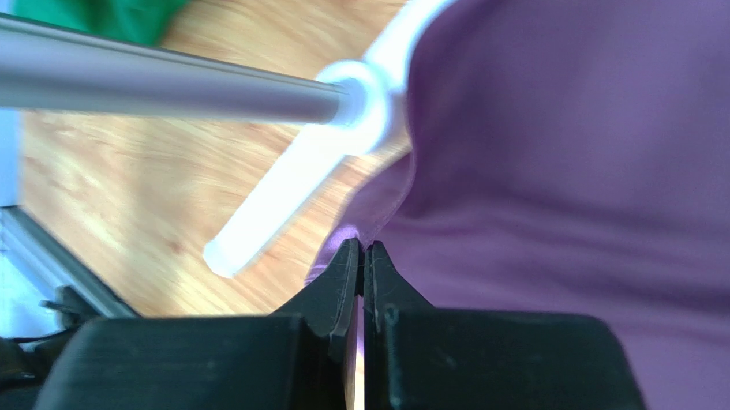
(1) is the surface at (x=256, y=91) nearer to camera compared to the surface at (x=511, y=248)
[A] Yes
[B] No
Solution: A
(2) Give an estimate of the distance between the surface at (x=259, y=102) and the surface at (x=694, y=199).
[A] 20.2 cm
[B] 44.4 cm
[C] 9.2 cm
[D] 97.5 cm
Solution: A
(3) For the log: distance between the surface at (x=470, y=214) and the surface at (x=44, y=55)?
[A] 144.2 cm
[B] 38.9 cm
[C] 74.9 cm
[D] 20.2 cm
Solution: D
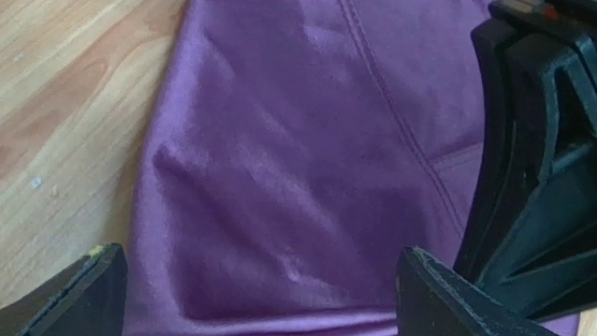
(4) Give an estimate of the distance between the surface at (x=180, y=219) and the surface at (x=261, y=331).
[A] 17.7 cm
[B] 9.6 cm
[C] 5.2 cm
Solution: C
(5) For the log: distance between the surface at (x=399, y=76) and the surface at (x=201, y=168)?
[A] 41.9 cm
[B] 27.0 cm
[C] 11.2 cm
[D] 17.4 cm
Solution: C
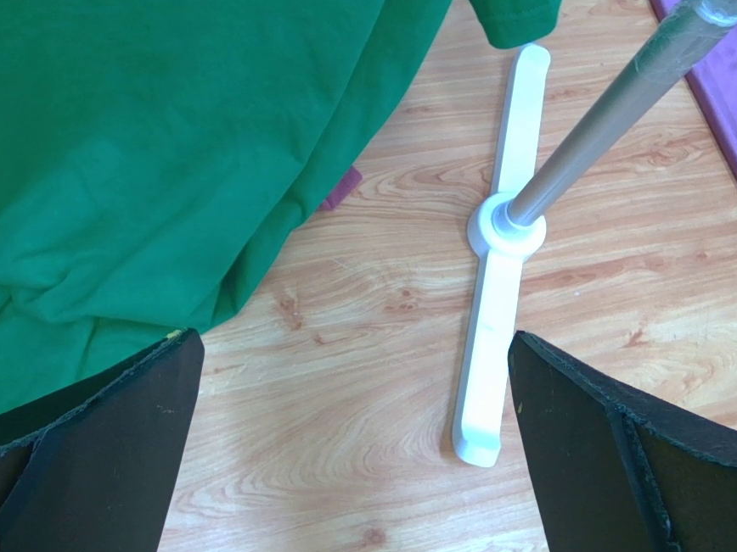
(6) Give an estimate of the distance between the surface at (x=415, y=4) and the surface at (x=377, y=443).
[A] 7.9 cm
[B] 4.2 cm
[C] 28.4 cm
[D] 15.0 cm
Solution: C
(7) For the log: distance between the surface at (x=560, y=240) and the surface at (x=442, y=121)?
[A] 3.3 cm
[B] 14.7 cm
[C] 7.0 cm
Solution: B
